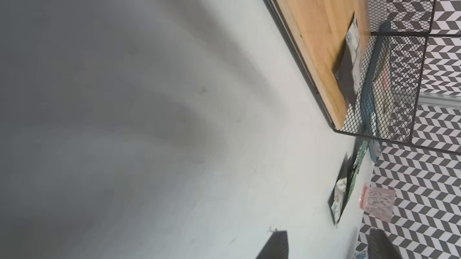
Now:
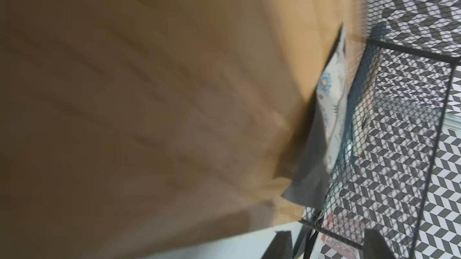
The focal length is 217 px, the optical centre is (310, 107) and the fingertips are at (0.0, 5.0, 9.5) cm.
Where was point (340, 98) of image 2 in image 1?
[357, 47]
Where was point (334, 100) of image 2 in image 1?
[354, 46]
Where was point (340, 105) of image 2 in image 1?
[357, 50]
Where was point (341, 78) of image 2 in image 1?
[356, 37]
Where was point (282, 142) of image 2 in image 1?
[330, 61]
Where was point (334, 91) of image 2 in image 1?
[354, 42]
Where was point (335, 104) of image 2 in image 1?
[355, 49]
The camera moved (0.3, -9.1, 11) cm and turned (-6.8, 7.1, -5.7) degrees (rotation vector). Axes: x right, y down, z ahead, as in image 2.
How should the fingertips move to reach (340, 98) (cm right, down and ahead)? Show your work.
In image 1: (357, 47)
Lens distortion: small, but non-square pixels can throw off triangulation
Depth by eye ≈ 13.5 cm
Right of the camera = (x − centre x) × depth ÷ focal length = (340 − 310) × 13.5 ÷ 217 = 1.9 cm
Down from the camera = (y − centre y) × depth ÷ focal length = (98 − 107) × 13.5 ÷ 217 = -0.6 cm
From the fingertips = (right, down, depth) − fingertips = (1.9, -0.6, 13.5) − (0.0, 5.0, 9.5) = (1.9, -5.6, 4.0) cm
Is that point where the fingertips would close? no
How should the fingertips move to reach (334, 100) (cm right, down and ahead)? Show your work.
In image 1: (354, 46)
Lens distortion: small
With the camera's turn undone = (354, 46) rotated by (6.8, -7.1, 5.7) degrees = (335, 22)
Shift in y = 22 − 100 = -78 px
Pixels from centre = 22 − 107 = -85 px
Depth = (focal length × move down − pixels from centre × move ahead) ÷ shift = (217 × (-9.1) − (-85) × 11) ÷ (-78) = (-1974.7 − (-935)) ÷ (-78) = -1039.7 ÷ (-78) = 13.3 cm
Right of the camera = (x − centre x) × depth ÷ focal length = (334 − 310) × 13.3 ÷ 217 = 1.5 cm
Down from the camera = (y − centre y) × depth ÷ focal length = (100 − 107) × 13.3 ÷ 217 = -0.4 cm
From the fingertips = (right, down, depth) − fingertips = (1.5, -0.4, 13.3) − (0.0, 5.0, 9.5) = (1.5, -5.4, 3.8) cm
Is that point where the fingertips would close? no
